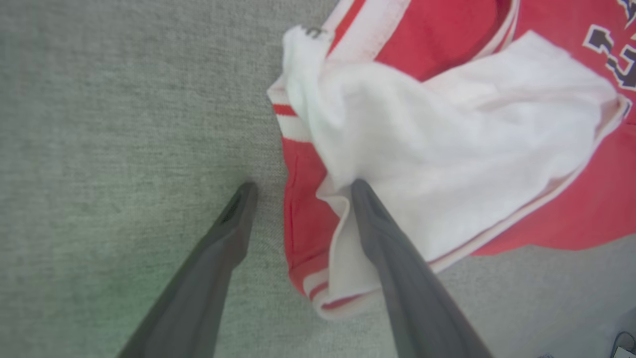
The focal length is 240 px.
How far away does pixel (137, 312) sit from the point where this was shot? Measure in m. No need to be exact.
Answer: Close to 0.09 m.
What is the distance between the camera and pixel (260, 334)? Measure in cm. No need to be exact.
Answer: 11 cm, roughly.
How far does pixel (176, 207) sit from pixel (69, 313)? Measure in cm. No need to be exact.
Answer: 5 cm
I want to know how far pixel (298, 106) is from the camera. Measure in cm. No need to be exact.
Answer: Somewhere near 9 cm.
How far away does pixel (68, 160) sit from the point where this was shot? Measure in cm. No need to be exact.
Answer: 7 cm, roughly.
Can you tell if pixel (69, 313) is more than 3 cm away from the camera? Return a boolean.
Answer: True
